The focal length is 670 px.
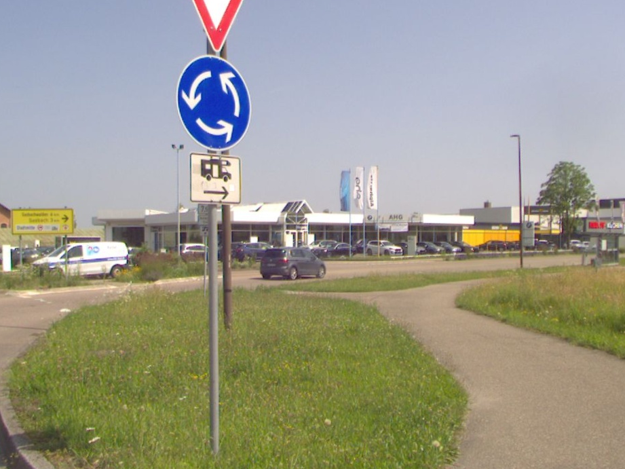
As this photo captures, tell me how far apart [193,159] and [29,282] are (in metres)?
21.7

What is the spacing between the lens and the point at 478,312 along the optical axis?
16.3 metres

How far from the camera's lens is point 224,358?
27.0 ft

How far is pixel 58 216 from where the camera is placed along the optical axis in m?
25.8

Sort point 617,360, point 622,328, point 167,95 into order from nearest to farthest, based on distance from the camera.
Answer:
point 167,95 → point 617,360 → point 622,328

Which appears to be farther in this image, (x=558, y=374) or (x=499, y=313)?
(x=499, y=313)

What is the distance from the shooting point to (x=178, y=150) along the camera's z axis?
53859 mm

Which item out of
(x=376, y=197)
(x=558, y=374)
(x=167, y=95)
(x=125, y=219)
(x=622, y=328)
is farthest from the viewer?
(x=125, y=219)

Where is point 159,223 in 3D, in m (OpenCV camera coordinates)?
(-17.53, -1.18, 75.37)

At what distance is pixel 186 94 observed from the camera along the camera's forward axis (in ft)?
13.6

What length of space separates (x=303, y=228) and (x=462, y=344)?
64134mm

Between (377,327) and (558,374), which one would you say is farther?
(377,327)

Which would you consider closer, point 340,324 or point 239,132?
point 239,132

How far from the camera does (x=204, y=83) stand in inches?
166

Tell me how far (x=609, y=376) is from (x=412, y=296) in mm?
14074

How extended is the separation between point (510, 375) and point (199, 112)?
223 inches

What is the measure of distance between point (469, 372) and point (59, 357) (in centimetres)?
504

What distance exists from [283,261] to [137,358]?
78.8 feet

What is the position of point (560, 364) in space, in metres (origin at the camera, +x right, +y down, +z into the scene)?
(3.27, 1.66, 8.97)

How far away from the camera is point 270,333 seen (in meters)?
9.95

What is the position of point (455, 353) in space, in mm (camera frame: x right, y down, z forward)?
(2098, 1687, 9900)

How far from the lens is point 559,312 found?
13.0 meters

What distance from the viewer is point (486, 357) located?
9606 millimetres
